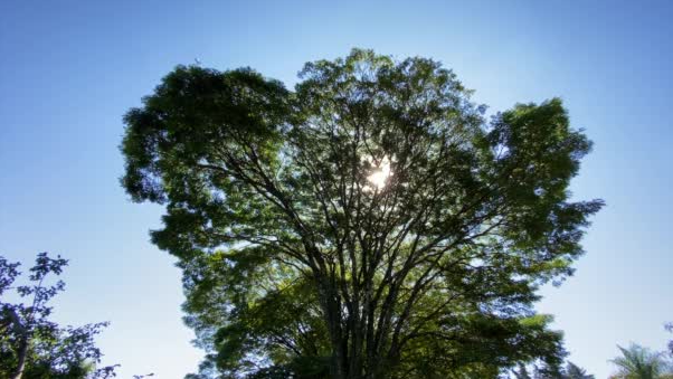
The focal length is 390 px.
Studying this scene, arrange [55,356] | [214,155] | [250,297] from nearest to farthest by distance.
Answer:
[55,356], [214,155], [250,297]

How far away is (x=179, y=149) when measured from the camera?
11686 mm

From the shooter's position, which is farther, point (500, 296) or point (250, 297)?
point (250, 297)

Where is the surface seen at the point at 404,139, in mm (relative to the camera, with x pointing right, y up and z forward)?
(2140, 1596, 12270)

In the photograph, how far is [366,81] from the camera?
12.2 m

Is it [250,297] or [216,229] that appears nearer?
[216,229]

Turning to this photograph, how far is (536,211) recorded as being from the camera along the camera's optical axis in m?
11.2

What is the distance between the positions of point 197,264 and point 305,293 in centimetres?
384

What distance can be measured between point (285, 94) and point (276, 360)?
1218cm

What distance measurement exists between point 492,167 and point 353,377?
7313 millimetres

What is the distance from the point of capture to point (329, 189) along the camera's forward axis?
41.8 feet

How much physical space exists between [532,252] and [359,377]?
21.7ft

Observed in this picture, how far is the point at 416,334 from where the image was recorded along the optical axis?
12924mm

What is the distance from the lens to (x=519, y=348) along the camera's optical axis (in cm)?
1159

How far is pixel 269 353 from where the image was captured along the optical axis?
17452 mm

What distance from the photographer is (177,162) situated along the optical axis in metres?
12.0

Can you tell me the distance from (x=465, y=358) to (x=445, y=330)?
2.15 meters

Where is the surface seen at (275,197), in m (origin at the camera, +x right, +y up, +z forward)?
(-2.09, -0.27, 13.29)

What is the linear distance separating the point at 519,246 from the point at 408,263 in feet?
11.7

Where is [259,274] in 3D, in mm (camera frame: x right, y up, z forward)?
(-3002, -3325, 15176)

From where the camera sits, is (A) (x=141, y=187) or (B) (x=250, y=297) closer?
(A) (x=141, y=187)

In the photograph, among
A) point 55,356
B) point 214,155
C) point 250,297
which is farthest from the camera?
point 250,297

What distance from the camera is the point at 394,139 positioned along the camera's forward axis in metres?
12.2
